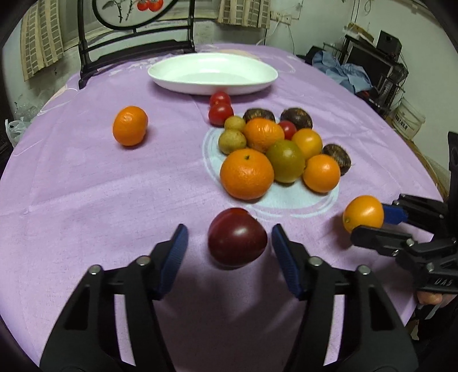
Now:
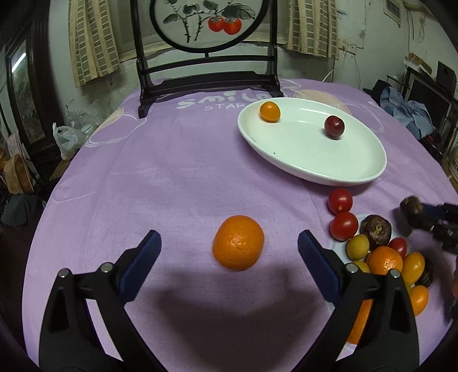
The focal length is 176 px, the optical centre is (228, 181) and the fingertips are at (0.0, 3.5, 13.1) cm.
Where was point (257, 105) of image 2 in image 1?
[169, 60]
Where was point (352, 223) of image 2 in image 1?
[225, 109]
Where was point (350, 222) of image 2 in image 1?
[224, 108]
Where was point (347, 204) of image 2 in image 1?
[223, 100]
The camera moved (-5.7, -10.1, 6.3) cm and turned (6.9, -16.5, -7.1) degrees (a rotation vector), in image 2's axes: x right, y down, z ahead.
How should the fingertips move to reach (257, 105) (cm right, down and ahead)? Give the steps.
Match in image 1: (169, 60)
Lens distortion: too large to triangulate
Depth by eye ≈ 30.8 cm
Right of the camera ≈ 5.4 cm
Down from the camera ≈ -14.4 cm
Offset = (right, down, depth) - fingertips = (5.4, -14.4, 30.8) - (0.0, 3.5, 13.1) = (5.4, -17.9, 17.7) cm
Between the fingers? no
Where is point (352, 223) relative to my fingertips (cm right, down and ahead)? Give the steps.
Match in image 1: (225, 109)
Lens distortion: too large to triangulate
Depth by eye ≈ 13.7 cm
Right of the camera ≈ 12.0 cm
Down from the camera ≈ 4.1 cm
Offset = (right, down, depth) - fingertips = (12.0, 4.1, 13.7) - (0.0, 3.5, 13.1) = (12.0, 0.6, 0.6) cm
Between the fingers? no
